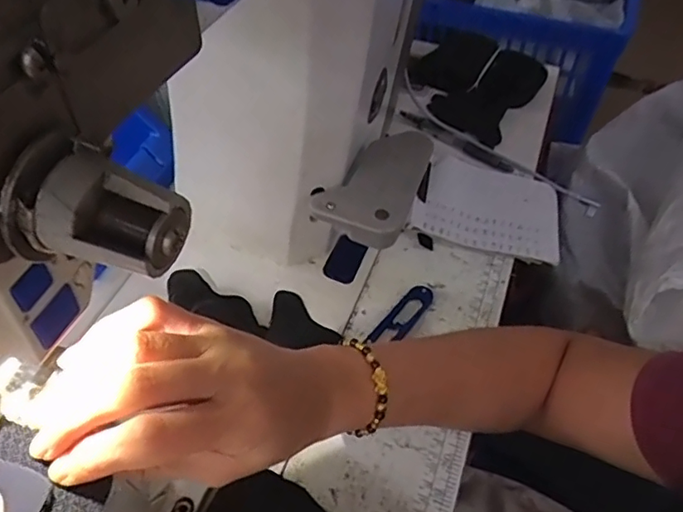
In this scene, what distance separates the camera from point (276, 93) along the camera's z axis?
14.05 inches

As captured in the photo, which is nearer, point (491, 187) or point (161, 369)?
point (161, 369)

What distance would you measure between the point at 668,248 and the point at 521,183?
0.483 ft

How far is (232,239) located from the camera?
0.48m

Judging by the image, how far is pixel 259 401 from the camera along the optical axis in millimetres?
219

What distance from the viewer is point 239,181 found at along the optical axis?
1.405 feet

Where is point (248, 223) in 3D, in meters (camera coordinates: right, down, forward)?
(-0.076, -0.027, 0.457)

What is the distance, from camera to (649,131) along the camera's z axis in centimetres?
68.5

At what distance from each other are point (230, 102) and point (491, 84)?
357 millimetres

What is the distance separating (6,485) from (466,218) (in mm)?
417

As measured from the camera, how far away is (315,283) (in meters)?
0.48

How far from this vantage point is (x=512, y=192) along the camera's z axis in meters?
0.54

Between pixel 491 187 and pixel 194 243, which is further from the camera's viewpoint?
pixel 491 187

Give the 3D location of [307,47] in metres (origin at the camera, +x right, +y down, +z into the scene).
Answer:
(-0.019, -0.121, 0.323)

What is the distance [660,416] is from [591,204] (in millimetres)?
301

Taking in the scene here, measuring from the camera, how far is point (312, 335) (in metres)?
0.45

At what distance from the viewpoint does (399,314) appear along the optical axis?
0.46 metres

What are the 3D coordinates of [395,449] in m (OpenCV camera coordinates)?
(0.039, 0.137, 0.396)

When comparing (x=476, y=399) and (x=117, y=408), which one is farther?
(x=476, y=399)

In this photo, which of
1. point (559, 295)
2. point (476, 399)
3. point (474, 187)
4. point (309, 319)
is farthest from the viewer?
point (559, 295)

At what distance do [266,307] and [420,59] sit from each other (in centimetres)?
42.2

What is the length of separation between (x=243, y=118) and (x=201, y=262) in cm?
14.5

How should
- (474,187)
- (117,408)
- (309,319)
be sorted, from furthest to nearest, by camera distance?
(474,187) > (309,319) > (117,408)
